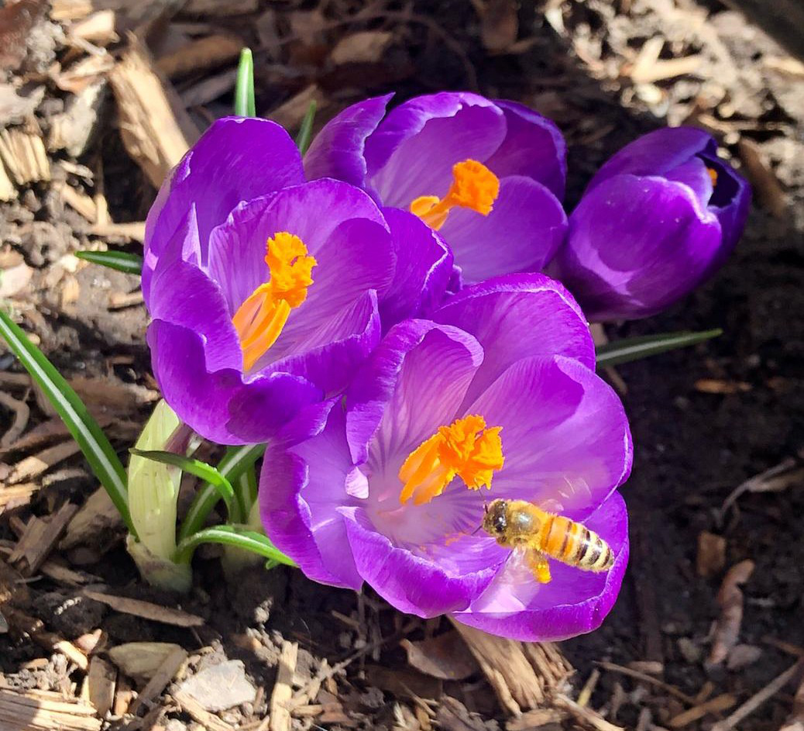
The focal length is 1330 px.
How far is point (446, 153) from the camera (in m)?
0.170
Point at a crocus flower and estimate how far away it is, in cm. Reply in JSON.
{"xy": [459, 461], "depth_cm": 13.6}
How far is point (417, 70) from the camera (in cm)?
22.9
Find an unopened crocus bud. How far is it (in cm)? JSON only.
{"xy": [652, 225], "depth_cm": 16.3}
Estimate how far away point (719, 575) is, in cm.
19.2
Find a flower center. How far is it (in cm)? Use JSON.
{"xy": [273, 297], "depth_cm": 13.5}
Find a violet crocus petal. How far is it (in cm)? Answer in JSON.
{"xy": [310, 502], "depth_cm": 13.5}
